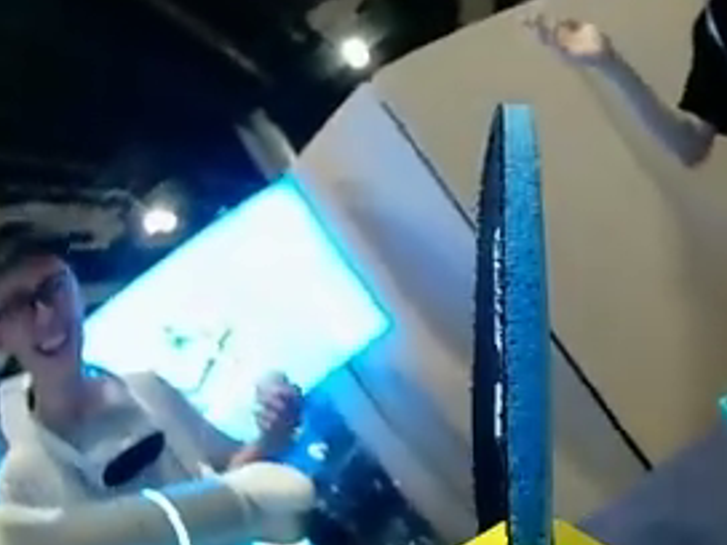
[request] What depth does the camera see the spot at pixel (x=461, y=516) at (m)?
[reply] around 1.96 meters
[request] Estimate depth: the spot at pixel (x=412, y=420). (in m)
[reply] around 1.97 meters
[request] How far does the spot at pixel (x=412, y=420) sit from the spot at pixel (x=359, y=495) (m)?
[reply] around 0.49 meters
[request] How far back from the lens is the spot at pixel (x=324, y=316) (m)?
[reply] around 1.90 meters
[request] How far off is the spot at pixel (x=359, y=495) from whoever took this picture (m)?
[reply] around 2.20 meters
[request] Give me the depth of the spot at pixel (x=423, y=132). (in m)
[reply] around 1.76 meters
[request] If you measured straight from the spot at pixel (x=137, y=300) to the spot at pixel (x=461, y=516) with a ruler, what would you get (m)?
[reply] around 1.40 meters
